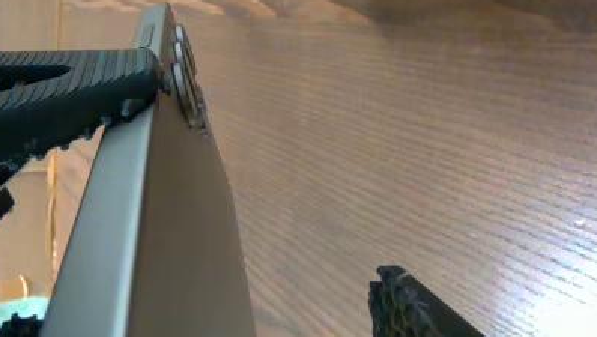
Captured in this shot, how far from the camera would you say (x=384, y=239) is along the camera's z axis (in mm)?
240

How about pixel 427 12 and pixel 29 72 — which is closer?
pixel 29 72

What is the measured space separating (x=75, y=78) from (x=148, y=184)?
0.73 inches

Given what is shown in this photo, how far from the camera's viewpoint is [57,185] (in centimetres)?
70.4

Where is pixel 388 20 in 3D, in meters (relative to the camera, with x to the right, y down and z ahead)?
(0.041, -0.069, 0.228)

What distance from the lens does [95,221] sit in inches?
2.42

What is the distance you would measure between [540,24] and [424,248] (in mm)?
101

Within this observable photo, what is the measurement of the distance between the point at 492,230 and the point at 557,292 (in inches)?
1.15

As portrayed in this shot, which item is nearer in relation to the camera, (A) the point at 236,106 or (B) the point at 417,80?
(B) the point at 417,80

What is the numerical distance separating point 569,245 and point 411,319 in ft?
0.412

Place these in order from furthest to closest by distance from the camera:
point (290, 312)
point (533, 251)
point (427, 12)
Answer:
point (290, 312), point (427, 12), point (533, 251)

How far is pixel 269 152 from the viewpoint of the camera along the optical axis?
302 millimetres

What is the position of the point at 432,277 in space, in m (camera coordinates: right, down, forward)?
(0.057, 0.047, 0.221)

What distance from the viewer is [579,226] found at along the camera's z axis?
176 mm

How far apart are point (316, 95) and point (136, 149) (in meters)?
0.205

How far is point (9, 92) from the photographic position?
62mm

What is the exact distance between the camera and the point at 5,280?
723 mm

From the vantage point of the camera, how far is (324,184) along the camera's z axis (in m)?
0.268

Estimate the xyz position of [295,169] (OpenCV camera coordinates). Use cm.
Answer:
(-0.3, 0.0, 28.6)

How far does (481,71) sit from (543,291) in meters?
0.084

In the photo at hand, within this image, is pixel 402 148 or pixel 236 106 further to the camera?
pixel 236 106

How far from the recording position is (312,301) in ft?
0.921

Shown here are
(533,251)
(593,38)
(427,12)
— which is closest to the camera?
(593,38)
